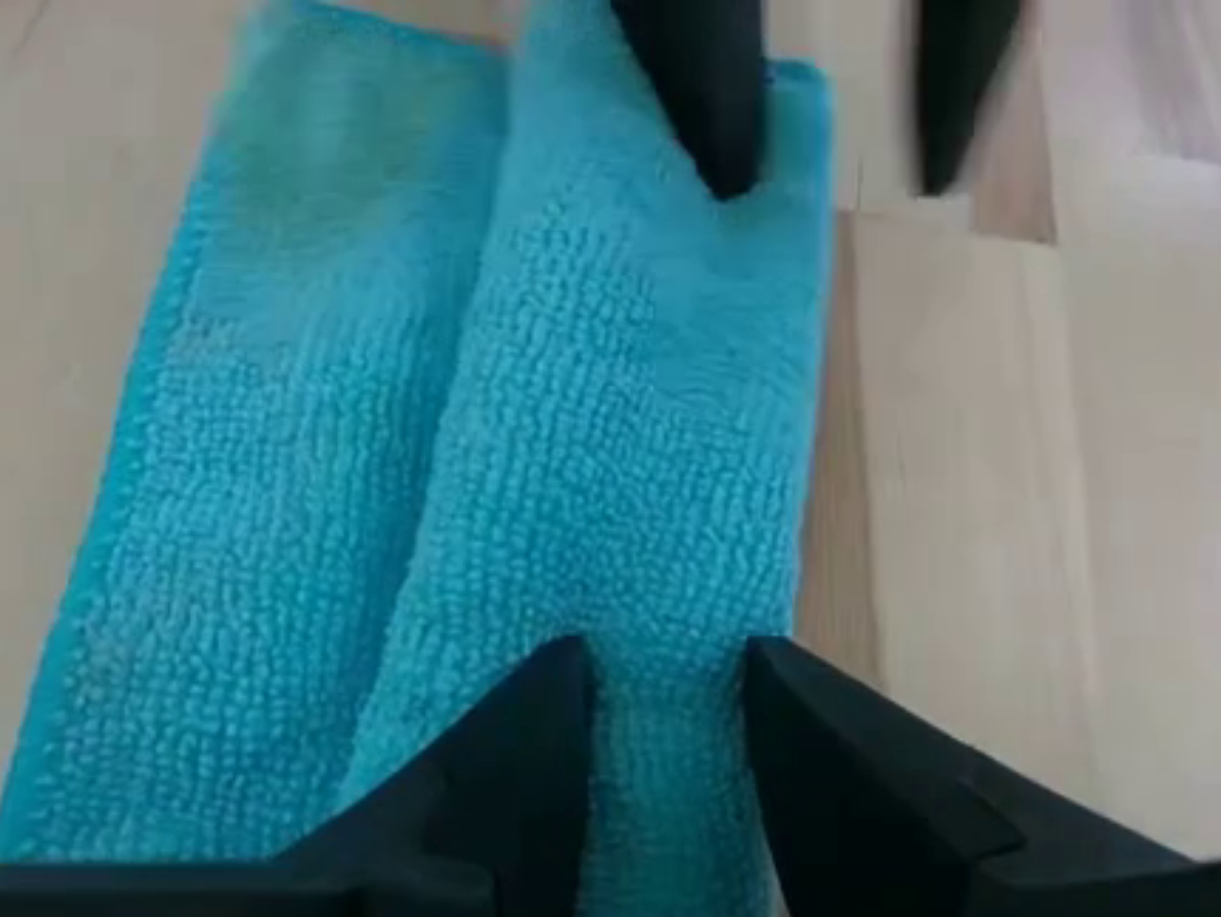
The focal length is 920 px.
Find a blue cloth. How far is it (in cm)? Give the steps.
Pixel: (461, 444)
Edges: (130, 383), (796, 564)
Size in pixels = √((796 − 130)² + (564 − 383)²) = 690 px
True size ≈ 9.9 cm
Distance = focal length × true size ÷ size in pixels = 920 × 9.9 ÷ 690 = 13.2 cm
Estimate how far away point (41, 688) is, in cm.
11.7
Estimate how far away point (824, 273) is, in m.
0.144
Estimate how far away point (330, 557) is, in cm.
12.8
